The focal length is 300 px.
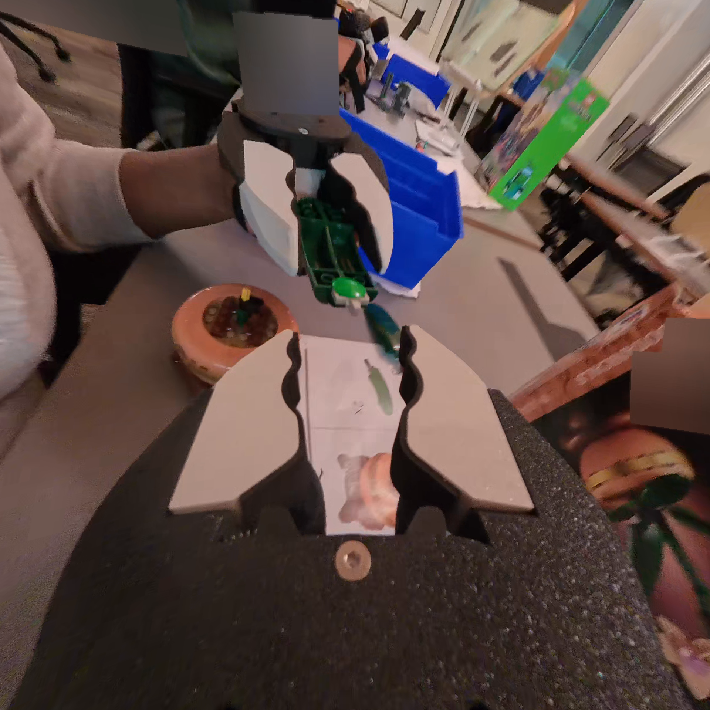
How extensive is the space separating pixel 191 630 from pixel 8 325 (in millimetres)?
215

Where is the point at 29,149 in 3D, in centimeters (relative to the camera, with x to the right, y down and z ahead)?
(-25.7, -16.3, 23.6)

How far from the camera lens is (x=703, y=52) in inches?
143.65

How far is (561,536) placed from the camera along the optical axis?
5.6 centimetres

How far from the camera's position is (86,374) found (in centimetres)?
21.4

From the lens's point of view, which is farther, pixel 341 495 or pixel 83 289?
pixel 83 289

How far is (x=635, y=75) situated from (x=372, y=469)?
256.74 inches

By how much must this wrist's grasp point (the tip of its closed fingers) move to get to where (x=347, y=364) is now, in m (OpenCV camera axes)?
(-0.006, 0.020, 0.163)

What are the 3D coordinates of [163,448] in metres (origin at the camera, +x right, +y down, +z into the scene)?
(-0.047, 0.023, 0.072)

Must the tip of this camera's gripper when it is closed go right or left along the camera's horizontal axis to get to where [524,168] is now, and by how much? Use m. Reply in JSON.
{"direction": "right", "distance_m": 0.415}

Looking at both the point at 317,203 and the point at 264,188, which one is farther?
the point at 317,203

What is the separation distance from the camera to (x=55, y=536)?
6.38 inches

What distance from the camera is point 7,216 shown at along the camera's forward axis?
176mm

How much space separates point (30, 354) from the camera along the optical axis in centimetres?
18.2

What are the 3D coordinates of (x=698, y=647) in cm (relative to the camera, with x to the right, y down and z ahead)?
(18.2, 15.5, 15.8)

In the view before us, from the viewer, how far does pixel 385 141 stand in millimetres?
455

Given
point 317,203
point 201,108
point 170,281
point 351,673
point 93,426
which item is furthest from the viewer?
point 201,108

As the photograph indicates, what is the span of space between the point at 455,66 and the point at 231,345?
1143mm

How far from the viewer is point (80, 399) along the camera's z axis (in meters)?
0.204

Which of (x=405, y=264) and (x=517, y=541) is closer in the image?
(x=517, y=541)

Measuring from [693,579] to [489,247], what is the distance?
1.955 ft

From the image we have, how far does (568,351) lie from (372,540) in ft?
1.856

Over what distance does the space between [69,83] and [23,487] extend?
8.784 ft

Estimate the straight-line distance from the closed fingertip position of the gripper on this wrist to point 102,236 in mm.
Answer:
289

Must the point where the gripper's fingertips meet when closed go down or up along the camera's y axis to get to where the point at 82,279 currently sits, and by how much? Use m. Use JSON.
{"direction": "up", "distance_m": 0.066}

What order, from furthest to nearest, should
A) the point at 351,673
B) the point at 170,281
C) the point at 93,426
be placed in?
the point at 170,281
the point at 93,426
the point at 351,673

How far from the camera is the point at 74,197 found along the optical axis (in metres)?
0.256
